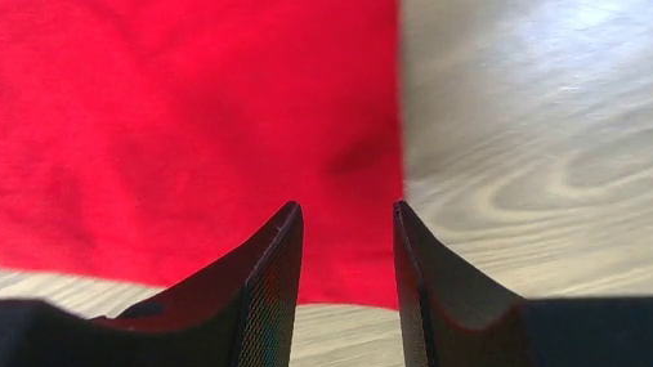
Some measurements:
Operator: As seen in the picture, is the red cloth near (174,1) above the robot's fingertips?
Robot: Yes
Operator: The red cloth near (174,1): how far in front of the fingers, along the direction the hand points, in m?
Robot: 0.044m
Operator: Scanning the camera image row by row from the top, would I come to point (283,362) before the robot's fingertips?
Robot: No
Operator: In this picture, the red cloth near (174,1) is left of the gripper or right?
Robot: Left
